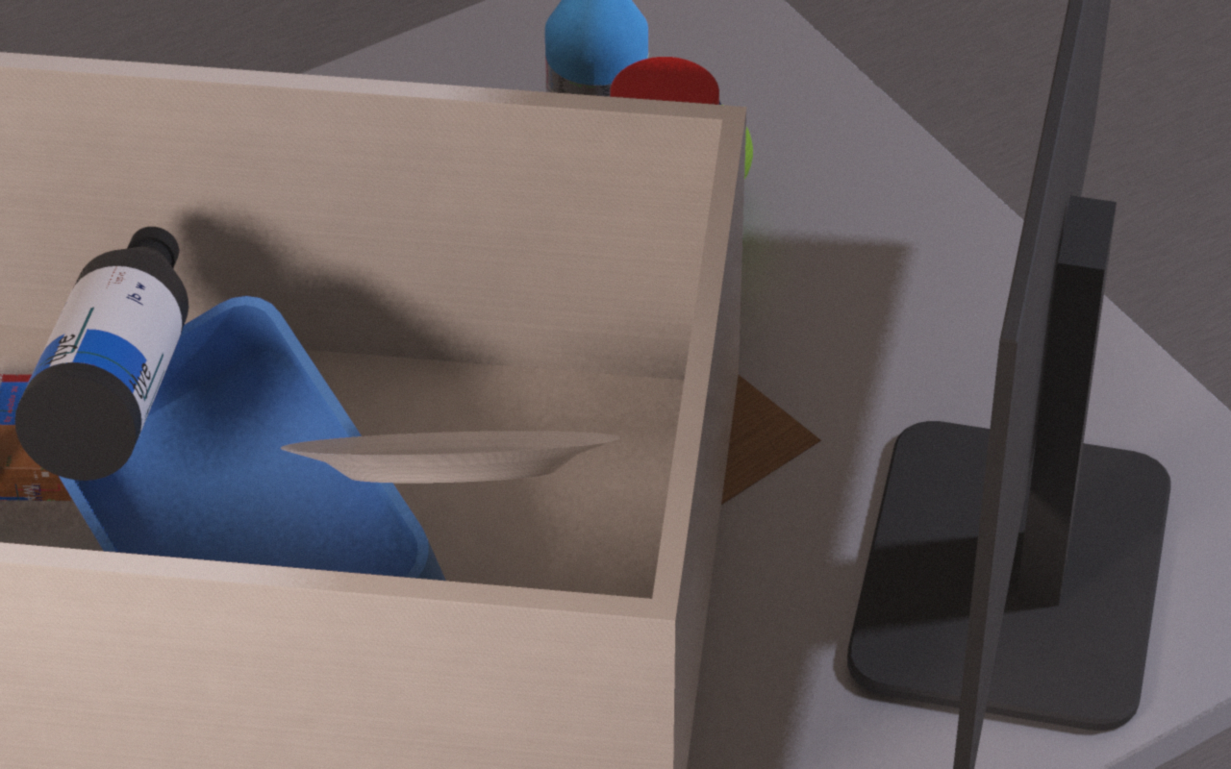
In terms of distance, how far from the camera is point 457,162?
199.1 cm

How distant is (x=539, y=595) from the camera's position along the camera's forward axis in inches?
66.22

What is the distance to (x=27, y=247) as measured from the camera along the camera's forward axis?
6.835ft

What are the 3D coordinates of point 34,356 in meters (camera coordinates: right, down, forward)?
(-0.369, -0.018, 2.115)

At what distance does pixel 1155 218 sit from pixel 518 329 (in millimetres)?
1324

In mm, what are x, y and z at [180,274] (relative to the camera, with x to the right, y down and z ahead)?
(-272, -69, 2084)

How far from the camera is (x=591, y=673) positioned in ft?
5.60

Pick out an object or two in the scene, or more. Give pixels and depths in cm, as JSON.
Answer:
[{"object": "monitor", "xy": [1060, 554], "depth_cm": 192.3}, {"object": "plate", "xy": [451, 462], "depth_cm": 175.7}]

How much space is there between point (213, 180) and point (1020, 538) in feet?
1.75

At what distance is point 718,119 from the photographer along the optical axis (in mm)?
1943

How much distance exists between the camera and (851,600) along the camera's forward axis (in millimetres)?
1971

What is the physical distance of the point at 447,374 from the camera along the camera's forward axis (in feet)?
6.90

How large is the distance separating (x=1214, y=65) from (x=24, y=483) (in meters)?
1.76

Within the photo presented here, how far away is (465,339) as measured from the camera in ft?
6.87

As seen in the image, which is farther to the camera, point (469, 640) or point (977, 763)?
point (977, 763)

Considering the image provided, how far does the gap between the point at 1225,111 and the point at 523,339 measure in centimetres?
147.5

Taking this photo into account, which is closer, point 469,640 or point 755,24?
point 469,640

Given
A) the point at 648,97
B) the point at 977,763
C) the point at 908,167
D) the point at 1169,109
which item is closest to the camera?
the point at 977,763
